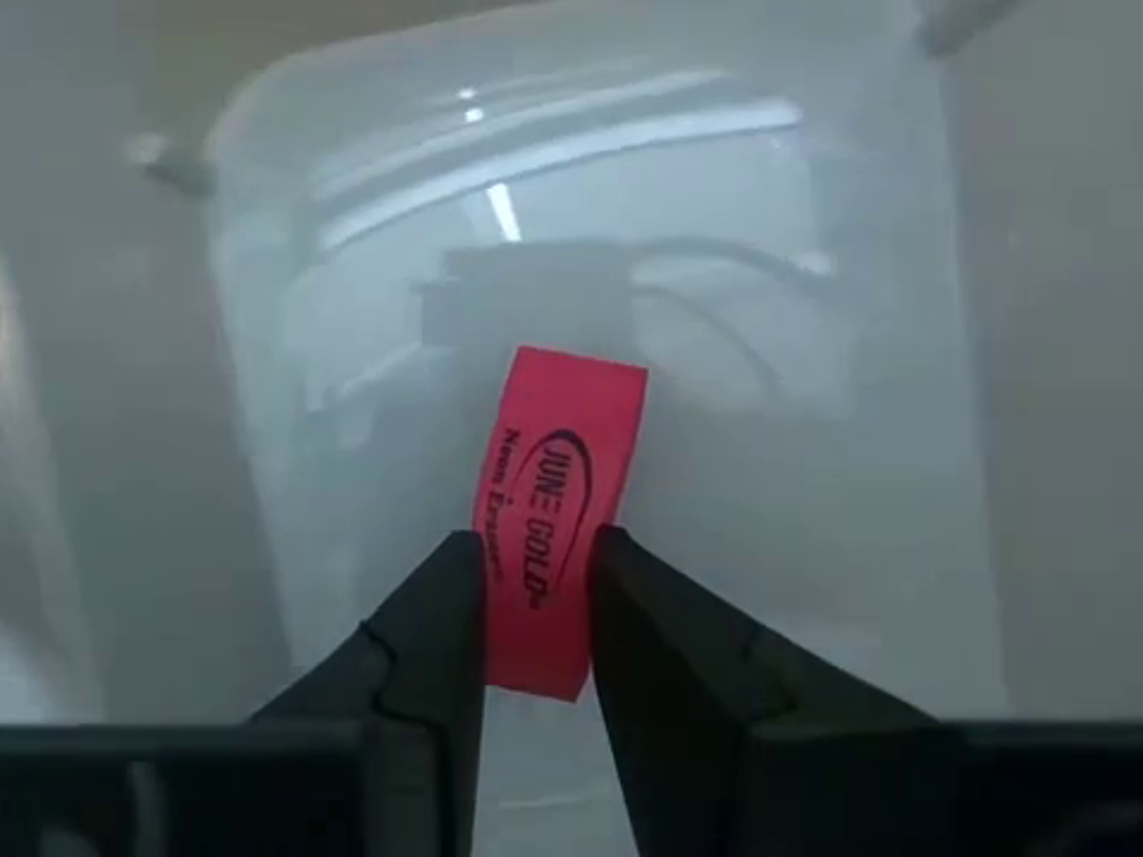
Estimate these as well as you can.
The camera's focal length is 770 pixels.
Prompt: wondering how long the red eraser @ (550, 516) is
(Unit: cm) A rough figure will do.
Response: ~5 centimetres.

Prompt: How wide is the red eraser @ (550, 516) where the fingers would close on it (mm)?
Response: ~16 millimetres.

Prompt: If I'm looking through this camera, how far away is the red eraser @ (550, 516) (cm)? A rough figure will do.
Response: ~10 centimetres.

